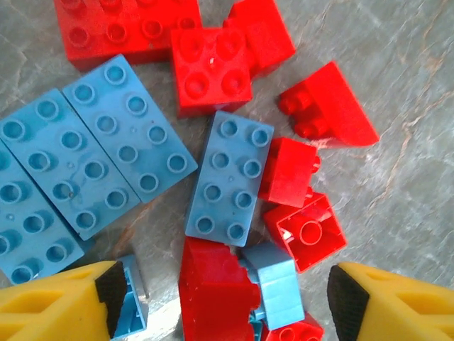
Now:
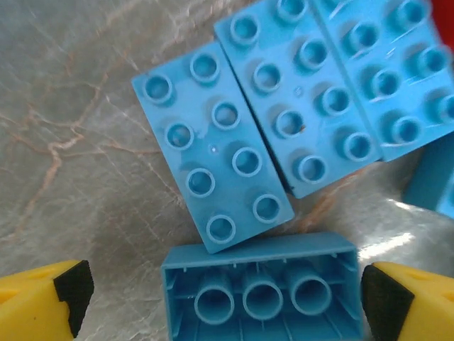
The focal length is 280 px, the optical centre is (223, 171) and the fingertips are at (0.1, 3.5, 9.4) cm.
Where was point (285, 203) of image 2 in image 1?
[74, 246]
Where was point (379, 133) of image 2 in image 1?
[134, 185]
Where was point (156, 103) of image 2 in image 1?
out of view
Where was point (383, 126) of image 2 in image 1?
[135, 180]
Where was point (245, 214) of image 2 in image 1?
[40, 260]
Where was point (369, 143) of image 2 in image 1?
[122, 195]
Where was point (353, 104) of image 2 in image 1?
[112, 167]
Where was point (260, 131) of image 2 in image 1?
[45, 197]
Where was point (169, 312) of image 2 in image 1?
out of view
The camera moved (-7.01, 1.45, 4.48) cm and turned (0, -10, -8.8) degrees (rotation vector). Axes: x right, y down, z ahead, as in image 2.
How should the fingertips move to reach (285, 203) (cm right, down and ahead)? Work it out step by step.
In image 1: (74, 246)
Lens distortion: small
Corrected for the turn = (74, 246) rotated by (0, 10, 8.8) degrees = (123, 222)
Disparity in x = 123 - 285 = -162 px
Pixels from centre = 123 - 223 = -100 px
Depth = (focal length × move right - pixels from centre × move ahead) / disparity = (280 × (-7.01) - (-100) × 4.48) / (-162) = (-1962.8 - (-448)) / (-162) = -1514.8 / (-162) = 9.4 cm
Right of the camera = (x - centre x) × depth / focal length = (285 - 223) × 9.4 / 280 = 2.1 cm
Down from the camera = (y - centre y) × depth / focal length = (203 - 171) × 9.4 / 280 = 1.1 cm
Offset = (right, down, depth) - fingertips = (2.1, 1.1, 9.4) - (0.1, 3.5, 9.4) = (2.0, -2.4, 0.0) cm
Between the fingers? no
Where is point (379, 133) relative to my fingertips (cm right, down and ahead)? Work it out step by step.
In image 1: (134, 185)
Lens distortion: small
Corrected for the turn = (134, 185) rotated by (0, 10, 8.8) degrees = (184, 175)
Disparity in x = 184 - 379 = -195 px
Pixels from centre = 184 - 223 = -39 px
Depth = (focal length × move right - pixels from centre × move ahead) / disparity = (280 × (-7.01) - (-39) × 4.48) / (-195) = (-1962.8 - (-174.72)) / (-195) = -1788.08 / (-195) = 9.2 cm
Right of the camera = (x - centre x) × depth / focal length = (379 - 223) × 9.2 / 280 = 5.1 cm
Down from the camera = (y - centre y) × depth / focal length = (133 - 171) × 9.2 / 280 = -1.2 cm
Offset = (right, down, depth) - fingertips = (5.1, -1.2, 9.2) - (0.1, 3.5, 9.4) = (5.0, -4.7, -0.2) cm
Between the fingers? no
